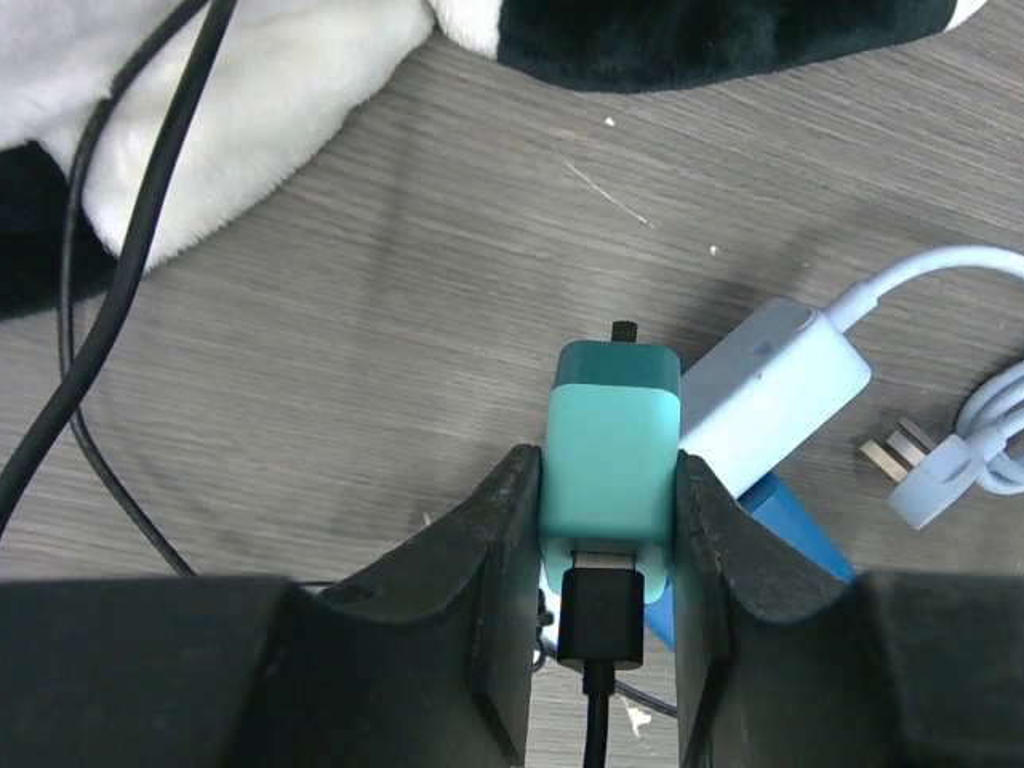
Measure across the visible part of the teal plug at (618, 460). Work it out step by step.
Actual size ≈ 2.6 cm
Edge pixels: (542, 455), (675, 465)
Apparent size = sqrt((675 - 542)^2 + (465 - 455)^2) = 133 px
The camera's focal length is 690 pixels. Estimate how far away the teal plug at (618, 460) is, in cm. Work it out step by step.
Depth = focal length * actual size / apparent size = 690 * 2.6 / 133 = 13.5 cm
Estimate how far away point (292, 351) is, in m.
0.219
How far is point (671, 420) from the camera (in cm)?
13.7
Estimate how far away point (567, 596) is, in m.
0.123
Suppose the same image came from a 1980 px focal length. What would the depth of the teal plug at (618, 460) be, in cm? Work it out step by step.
Depth = focal length * actual size / apparent size = 1980 * 2.6 / 133 = 38.7 cm
